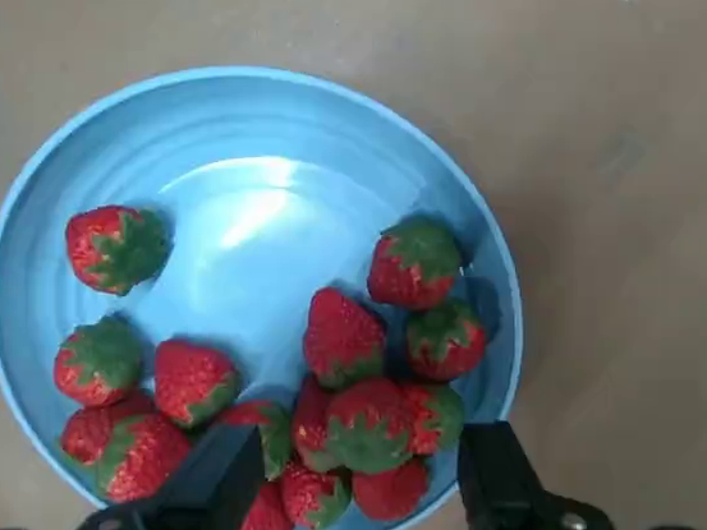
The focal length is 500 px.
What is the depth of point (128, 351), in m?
0.191
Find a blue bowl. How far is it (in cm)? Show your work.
Location: (278, 173)
Endpoints: (198, 69), (270, 394)
Apparent size = √((270 - 198)² + (394 - 69)²) = 333 px
True size ≈ 12.9 cm
Distance = focal length × true size / apparent size = 500 × 12.9 / 333 = 19.4 cm
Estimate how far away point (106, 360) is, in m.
0.184
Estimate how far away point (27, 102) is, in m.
0.183
